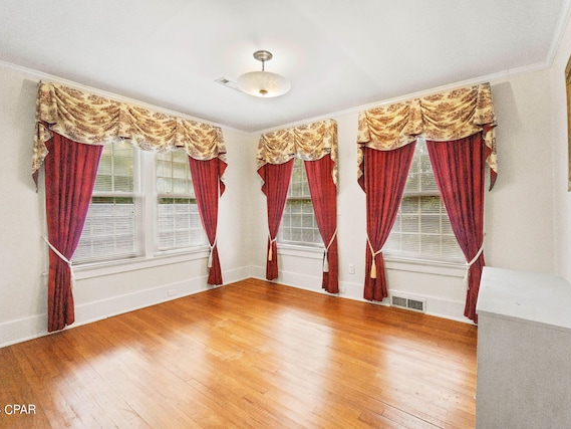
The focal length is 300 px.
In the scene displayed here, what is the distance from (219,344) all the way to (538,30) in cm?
373

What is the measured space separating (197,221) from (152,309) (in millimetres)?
1379

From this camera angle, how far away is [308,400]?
6.79 ft

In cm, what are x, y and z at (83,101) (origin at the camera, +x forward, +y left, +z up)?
(318, 213, 119)

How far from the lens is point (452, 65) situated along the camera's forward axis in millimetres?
2864

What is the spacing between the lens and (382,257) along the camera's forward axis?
3768mm

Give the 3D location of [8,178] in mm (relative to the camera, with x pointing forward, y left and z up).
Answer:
(2849, 2624, 342)

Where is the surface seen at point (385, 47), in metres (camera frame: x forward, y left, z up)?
(2.54, -0.84, 1.40)

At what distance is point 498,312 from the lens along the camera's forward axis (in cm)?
152

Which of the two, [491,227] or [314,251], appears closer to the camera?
[491,227]

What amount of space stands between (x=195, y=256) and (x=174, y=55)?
269cm

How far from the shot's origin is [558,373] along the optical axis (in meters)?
1.40

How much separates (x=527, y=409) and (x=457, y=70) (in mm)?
2846

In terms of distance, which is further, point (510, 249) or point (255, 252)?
point (255, 252)

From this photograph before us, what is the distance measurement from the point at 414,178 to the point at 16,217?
4.24m

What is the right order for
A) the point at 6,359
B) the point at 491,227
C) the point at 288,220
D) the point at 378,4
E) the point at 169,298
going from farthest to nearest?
the point at 288,220 → the point at 169,298 → the point at 491,227 → the point at 6,359 → the point at 378,4

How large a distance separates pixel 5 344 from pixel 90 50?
2.77 meters

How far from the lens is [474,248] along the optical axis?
3.12 meters

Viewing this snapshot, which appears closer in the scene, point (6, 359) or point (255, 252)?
point (6, 359)

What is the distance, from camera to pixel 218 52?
103 inches

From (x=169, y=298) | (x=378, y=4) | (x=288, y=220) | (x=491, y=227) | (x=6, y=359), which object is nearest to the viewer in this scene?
(x=378, y=4)

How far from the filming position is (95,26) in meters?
2.26

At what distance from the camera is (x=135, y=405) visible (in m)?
2.04
